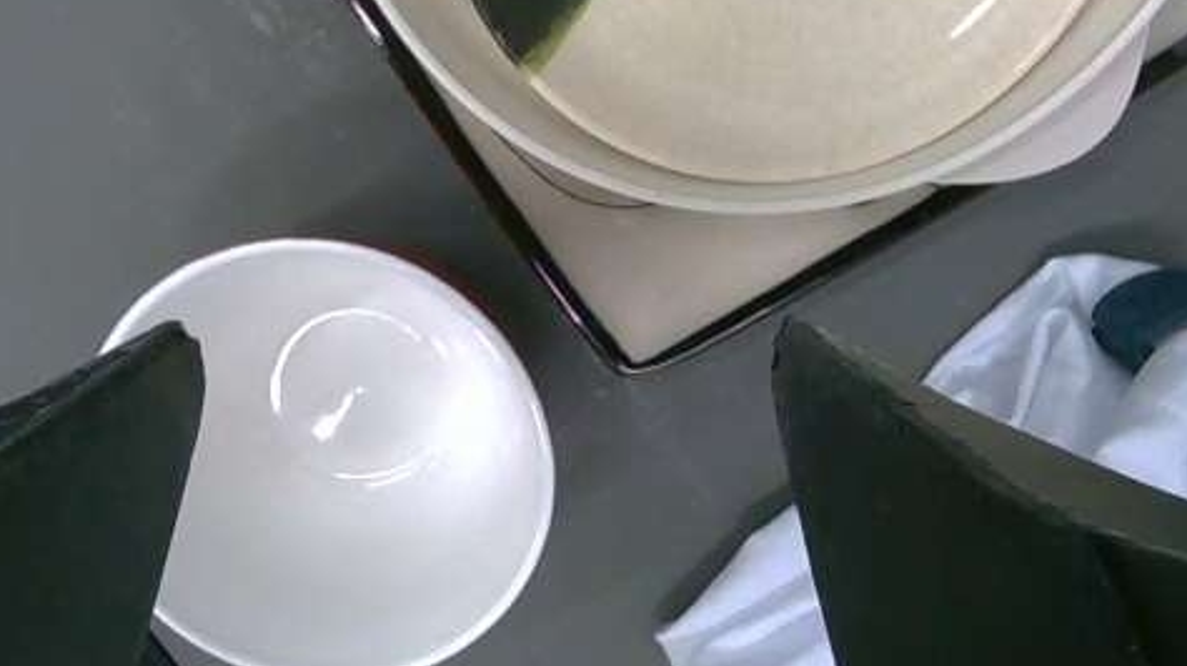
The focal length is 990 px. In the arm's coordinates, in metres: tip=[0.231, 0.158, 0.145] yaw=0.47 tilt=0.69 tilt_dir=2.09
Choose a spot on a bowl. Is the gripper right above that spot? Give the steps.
Bowl: at (369, 499)
Where the gripper would land: (509, 208)
Offset right in the image: about -0.040 m
Offset up in the image: about -0.090 m
Image right, in the arm's axes = (cos(yaw), sin(yaw)) = (cos(0.47), sin(0.47)) = (0.892, 0.453)
Image up, in the arm's axes = (-sin(yaw), cos(yaw)) = (-0.453, 0.892)
Move = offset right * image right + offset up * image up = -0.040 * (0.892, 0.453) + (-0.090) * (-0.453, 0.892) = (0.005, -0.098) m
New position = tip + move = (0.231, 0.158) + (0.005, -0.098) = (0.236, 0.060) m
Distance to move = sqrt(0.005^2 + (-0.098)^2) = 0.098 m
Lined up (within 0.02 m)? 0.098 >= 0.02, so no
